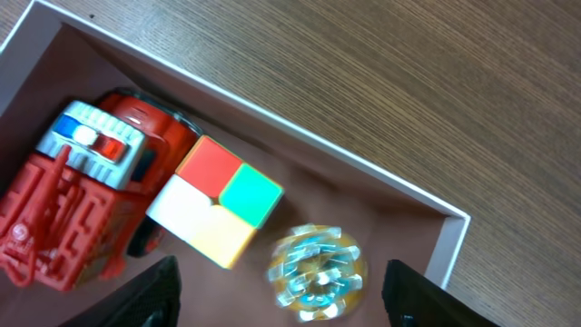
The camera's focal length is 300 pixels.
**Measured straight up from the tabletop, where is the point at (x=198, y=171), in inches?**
2.0 inches

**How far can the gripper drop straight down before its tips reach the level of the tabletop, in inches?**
4.1 inches

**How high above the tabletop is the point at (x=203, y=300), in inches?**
0.0 inches

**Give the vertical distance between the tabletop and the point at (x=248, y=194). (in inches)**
2.0 inches

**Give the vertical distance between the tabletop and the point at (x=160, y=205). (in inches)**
2.0 inches

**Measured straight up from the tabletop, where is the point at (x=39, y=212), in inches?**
2.8 inches

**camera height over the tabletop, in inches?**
8.0 inches

